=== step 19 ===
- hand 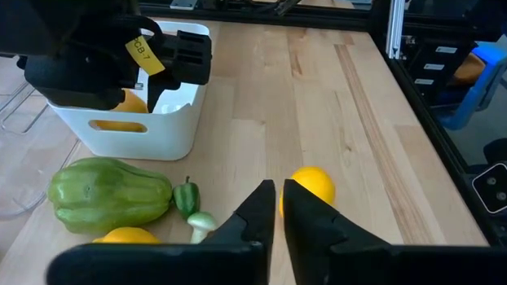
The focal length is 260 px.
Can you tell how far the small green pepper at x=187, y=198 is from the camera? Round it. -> 26 cm
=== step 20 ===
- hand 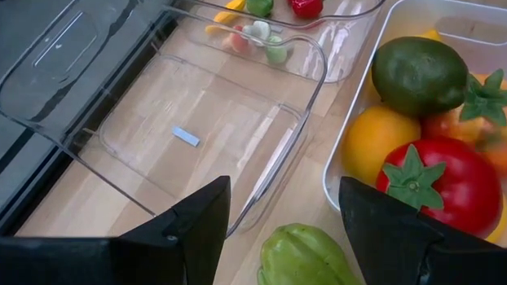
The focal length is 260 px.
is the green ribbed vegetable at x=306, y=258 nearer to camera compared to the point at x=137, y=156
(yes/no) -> yes
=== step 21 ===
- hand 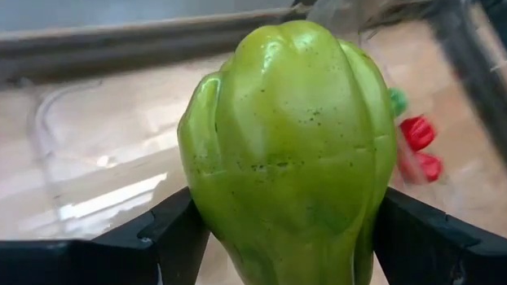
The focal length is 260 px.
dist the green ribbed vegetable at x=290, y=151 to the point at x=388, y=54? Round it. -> 33 cm
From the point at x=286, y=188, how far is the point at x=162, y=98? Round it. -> 15 cm
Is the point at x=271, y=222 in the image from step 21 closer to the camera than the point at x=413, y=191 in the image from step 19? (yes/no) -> yes
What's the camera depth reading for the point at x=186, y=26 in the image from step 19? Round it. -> 37 cm
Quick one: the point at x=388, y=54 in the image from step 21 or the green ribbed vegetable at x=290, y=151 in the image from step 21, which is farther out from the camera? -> the point at x=388, y=54 in the image from step 21
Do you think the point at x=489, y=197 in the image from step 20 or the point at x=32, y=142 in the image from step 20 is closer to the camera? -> the point at x=489, y=197 in the image from step 20
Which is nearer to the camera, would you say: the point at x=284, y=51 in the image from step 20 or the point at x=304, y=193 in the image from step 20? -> the point at x=304, y=193 in the image from step 20
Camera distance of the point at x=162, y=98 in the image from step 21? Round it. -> 19 cm
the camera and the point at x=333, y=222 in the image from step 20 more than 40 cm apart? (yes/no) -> no
